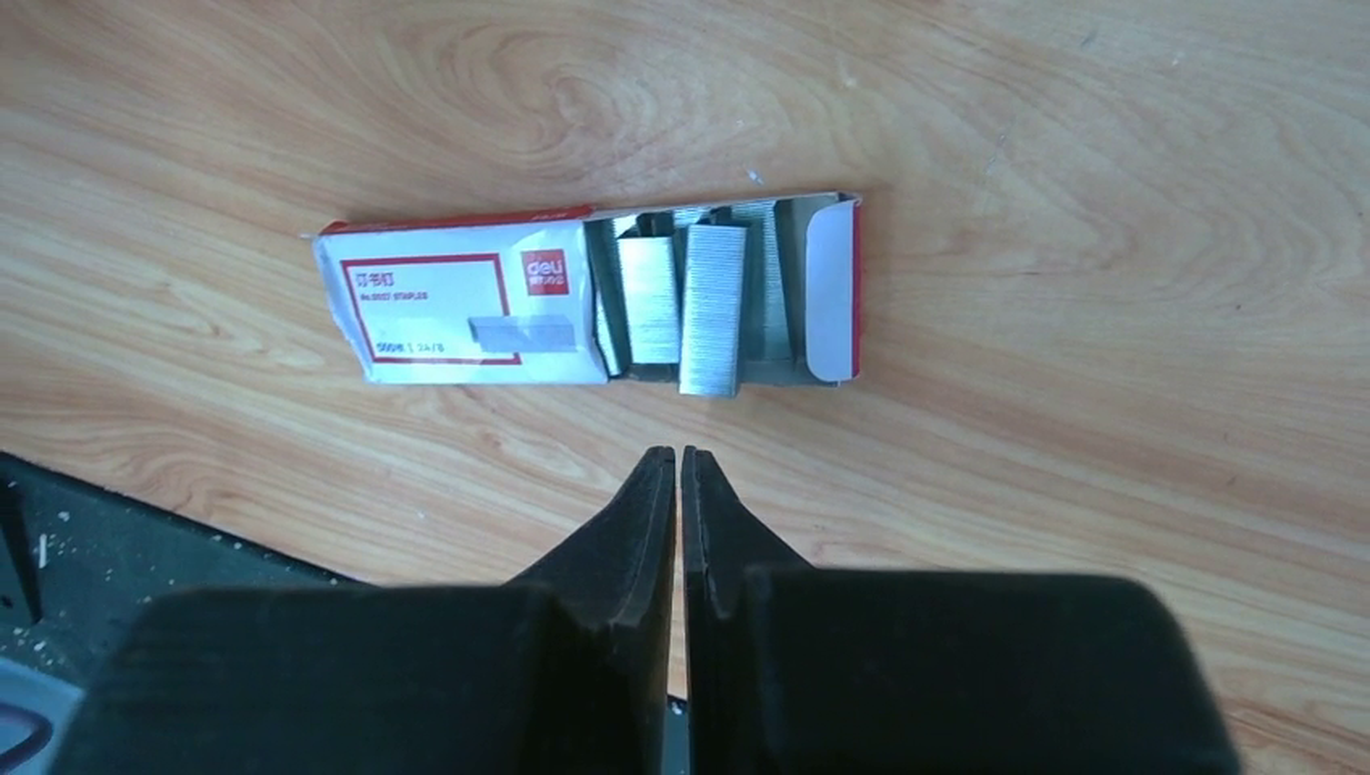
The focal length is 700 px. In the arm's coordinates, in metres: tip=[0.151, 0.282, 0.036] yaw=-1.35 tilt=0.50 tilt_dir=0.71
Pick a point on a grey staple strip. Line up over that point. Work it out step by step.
Grey staple strip: pixel (716, 242)
Spot straight below the gripper: (681, 413)
Offset right in the image: about 0.011 m
Offset up in the image: about 0.046 m
Image right, in the arm's axes = (cos(yaw), sin(yaw)) = (cos(-1.35), sin(-1.35)) = (0.219, -0.976)
Image up, in the arm's axes = (-sin(yaw), cos(yaw)) = (0.976, 0.219)
Move = offset right * image right + offset up * image up = 0.011 * (0.219, -0.976) + 0.046 * (0.976, 0.219) = (0.047, -0.001) m
Goal = tip + move = (0.151, 0.282) + (0.047, -0.001) = (0.198, 0.281) m
Distance to move = sqrt(0.047^2 + (-0.001)^2) = 0.047 m
Lined up before moving (within 0.02 m)? 0.047 >= 0.02, so no
